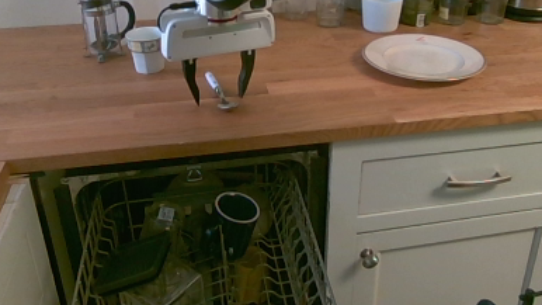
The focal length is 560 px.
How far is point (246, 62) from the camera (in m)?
1.02
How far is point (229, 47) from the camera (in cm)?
98.3
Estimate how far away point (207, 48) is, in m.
0.97
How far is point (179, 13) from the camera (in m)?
0.93
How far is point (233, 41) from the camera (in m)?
0.98
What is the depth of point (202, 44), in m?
0.96
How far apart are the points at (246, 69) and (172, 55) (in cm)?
14.6
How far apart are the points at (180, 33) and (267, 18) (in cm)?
15.4
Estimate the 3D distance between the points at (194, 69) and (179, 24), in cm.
9.3
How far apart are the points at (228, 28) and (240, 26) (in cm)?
2.3
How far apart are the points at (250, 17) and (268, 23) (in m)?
0.04
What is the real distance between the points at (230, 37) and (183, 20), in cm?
9.2
